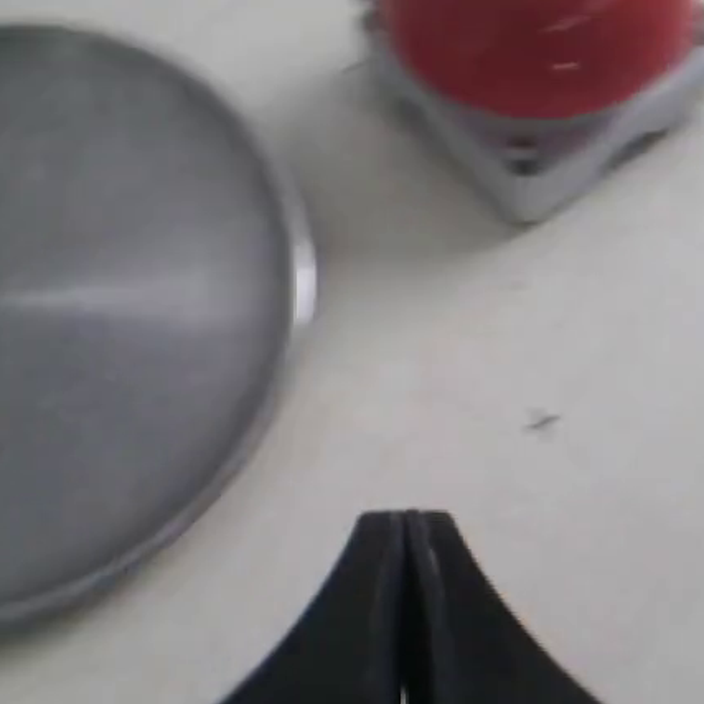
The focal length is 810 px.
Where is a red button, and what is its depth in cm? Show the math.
Location: (525, 56)
Edges: (401, 56), (683, 56)
Size in pixels = 683 − 401 = 282 px
Real size ≈ 7.6 cm
Distance = focal length × real size ÷ size in pixels = 810 × 7.6 ÷ 282 = 21.8 cm
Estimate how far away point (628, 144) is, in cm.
25.6
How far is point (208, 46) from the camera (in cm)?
27.9
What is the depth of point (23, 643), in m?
0.208
